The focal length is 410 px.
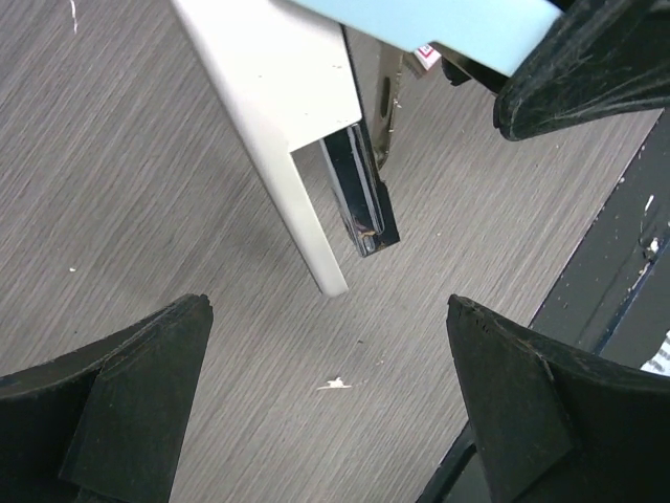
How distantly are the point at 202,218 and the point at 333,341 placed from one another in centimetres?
12.0

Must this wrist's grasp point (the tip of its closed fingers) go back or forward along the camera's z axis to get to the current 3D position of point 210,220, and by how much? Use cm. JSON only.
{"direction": "forward", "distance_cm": 12.0}

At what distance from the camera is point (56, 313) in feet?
0.842

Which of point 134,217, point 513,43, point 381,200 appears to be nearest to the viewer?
point 513,43

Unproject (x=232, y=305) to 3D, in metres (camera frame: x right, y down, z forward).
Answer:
(-0.068, 0.034, 0.273)

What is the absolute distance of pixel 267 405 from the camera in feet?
0.915

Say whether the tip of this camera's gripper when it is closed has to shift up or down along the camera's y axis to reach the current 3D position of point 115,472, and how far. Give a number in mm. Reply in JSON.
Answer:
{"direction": "down", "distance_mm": 27}

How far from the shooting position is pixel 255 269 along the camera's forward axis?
275mm

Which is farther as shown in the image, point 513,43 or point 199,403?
point 199,403

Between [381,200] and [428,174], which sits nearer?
[381,200]

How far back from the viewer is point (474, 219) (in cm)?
29.7

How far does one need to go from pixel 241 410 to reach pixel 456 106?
0.259 metres

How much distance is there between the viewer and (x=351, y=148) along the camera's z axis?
0.106 meters

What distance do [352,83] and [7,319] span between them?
27.5cm

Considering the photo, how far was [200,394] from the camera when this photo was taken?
27.2 centimetres

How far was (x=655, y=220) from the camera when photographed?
319mm

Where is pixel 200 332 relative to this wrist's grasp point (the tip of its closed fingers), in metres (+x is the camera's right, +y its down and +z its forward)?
(-0.043, 0.009, -0.009)

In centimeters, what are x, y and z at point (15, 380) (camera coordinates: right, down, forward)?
(-5.9, 2.3, 7.5)

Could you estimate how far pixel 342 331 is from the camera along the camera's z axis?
0.935 ft

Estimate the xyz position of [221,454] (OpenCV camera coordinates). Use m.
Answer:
(-0.077, 0.135, 0.275)

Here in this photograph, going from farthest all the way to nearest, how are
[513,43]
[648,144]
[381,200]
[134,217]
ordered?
[648,144]
[134,217]
[381,200]
[513,43]

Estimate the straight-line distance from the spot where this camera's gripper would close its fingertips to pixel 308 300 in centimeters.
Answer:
13.3

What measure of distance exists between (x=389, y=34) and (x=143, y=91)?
0.229m

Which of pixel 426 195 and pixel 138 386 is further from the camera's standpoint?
pixel 426 195

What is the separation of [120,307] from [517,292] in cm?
27.6

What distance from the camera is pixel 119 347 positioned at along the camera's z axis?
0.094 m
